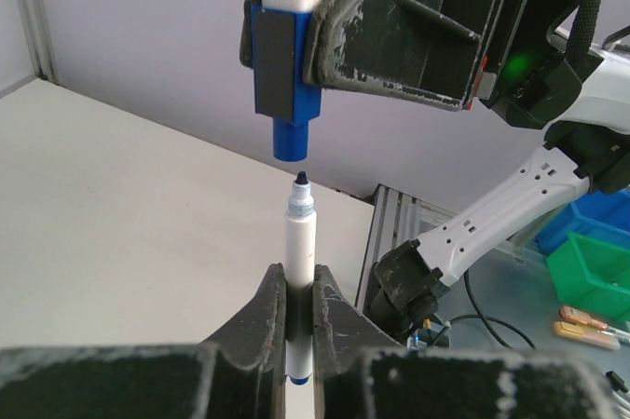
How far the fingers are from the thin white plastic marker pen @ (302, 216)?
0.042 m

